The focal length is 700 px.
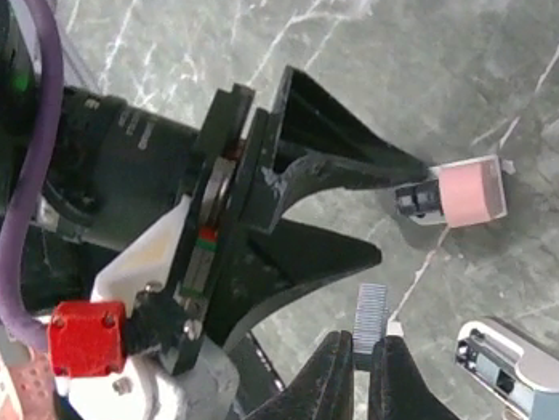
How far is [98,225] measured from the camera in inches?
10.79

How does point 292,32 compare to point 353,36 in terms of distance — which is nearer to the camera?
point 353,36

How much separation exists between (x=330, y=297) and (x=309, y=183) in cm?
17.7

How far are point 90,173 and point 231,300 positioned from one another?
71 mm

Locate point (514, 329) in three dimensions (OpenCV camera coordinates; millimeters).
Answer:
(110, 56, 312)

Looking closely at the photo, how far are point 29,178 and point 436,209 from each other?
171 mm

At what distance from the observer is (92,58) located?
68.6 cm

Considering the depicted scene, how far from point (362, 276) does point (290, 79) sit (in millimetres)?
144

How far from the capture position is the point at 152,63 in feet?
1.908

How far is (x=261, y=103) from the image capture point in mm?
460

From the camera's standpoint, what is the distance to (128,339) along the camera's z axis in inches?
8.35

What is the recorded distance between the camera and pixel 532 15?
0.281m

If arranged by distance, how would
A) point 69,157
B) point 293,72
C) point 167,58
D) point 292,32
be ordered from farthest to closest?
point 167,58
point 292,32
point 293,72
point 69,157

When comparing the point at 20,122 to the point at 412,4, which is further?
the point at 412,4

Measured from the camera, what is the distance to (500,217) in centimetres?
30.5

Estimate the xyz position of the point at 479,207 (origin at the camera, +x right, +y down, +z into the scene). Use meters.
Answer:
(0.087, -0.001, 0.295)

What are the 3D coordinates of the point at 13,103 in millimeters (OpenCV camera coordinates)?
(-77, -31, 223)

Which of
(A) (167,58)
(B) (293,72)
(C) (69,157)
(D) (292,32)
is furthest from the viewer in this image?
(A) (167,58)

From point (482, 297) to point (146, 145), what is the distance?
0.170 m

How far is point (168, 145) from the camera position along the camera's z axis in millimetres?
273

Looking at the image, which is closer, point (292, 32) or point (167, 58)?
point (292, 32)

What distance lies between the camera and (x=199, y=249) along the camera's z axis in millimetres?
241

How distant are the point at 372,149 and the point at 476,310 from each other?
94 millimetres
